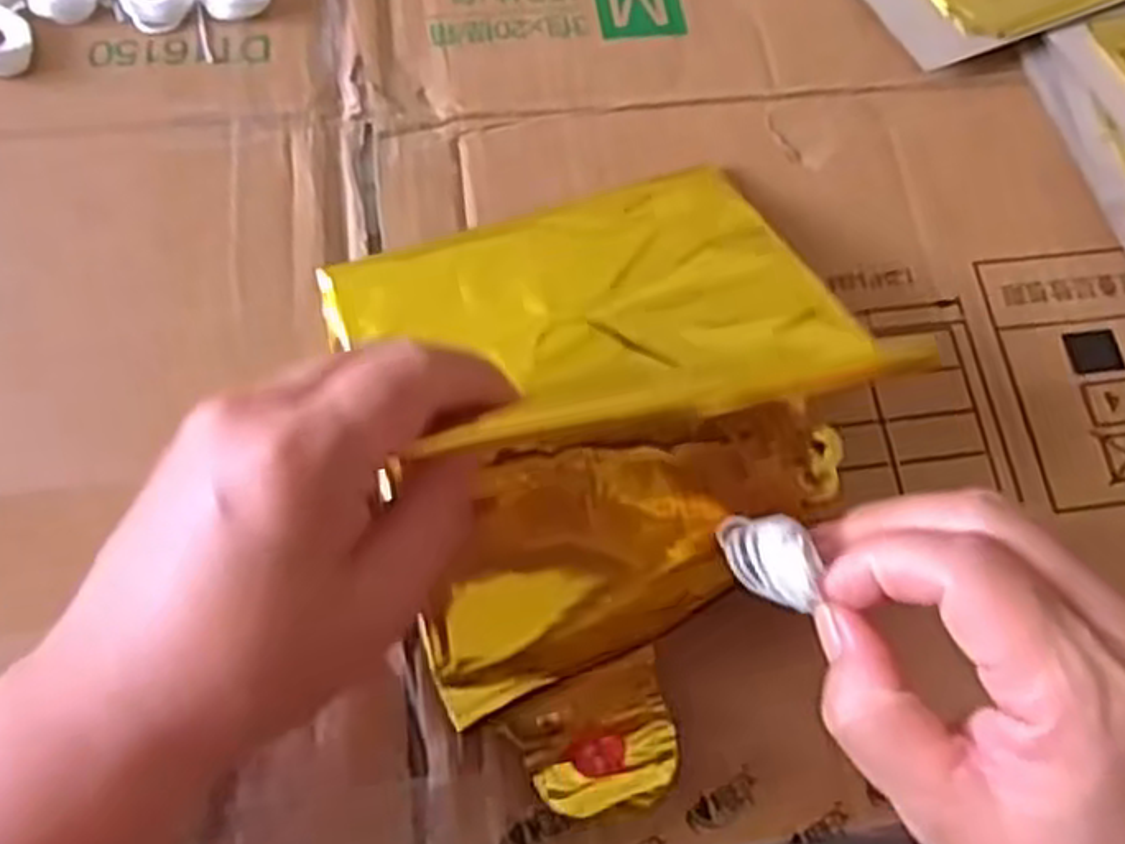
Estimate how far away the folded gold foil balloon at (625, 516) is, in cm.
34.9
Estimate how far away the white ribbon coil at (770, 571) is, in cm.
29.0
